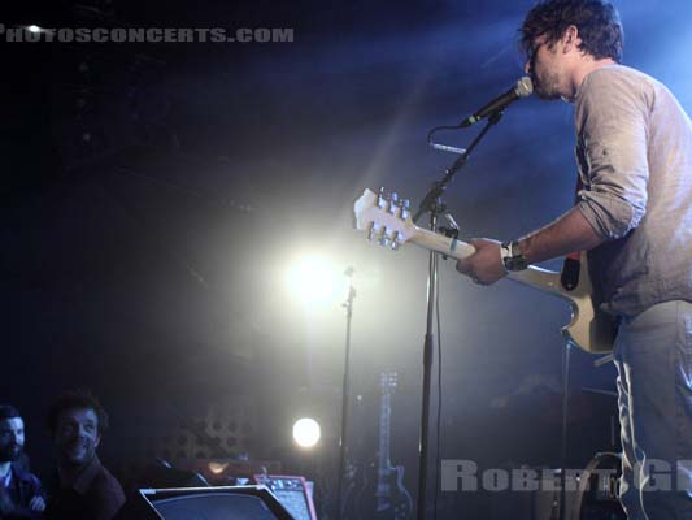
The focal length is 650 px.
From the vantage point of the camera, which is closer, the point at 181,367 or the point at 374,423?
the point at 181,367

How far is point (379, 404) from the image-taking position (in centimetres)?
798

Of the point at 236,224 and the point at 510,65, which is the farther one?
the point at 236,224

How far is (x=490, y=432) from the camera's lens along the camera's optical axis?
7.88 m

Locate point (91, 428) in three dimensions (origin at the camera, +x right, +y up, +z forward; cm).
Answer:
(-156, -103, 400)

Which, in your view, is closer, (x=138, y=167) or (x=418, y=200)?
(x=138, y=167)

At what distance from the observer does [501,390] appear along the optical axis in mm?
8439

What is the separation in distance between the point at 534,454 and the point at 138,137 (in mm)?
5285

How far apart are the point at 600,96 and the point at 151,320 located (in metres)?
5.65

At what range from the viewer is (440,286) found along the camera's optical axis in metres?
8.58

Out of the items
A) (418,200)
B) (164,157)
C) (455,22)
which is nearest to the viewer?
(455,22)

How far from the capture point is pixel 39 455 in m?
6.19

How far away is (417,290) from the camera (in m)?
8.53

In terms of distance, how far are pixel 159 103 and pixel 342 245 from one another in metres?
2.99

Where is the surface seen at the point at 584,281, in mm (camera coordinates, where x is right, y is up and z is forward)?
(911, -82, 2491)

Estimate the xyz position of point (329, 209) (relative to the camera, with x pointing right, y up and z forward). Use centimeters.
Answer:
(-20, 59, 776)

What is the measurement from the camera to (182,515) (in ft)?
5.23

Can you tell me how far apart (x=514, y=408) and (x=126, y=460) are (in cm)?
430

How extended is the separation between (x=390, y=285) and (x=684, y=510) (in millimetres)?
6844

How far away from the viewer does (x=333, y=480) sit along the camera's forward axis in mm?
6836

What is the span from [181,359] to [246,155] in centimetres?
226

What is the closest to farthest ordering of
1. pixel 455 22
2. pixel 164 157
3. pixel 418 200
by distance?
1. pixel 455 22
2. pixel 164 157
3. pixel 418 200

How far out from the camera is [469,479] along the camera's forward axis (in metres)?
7.13
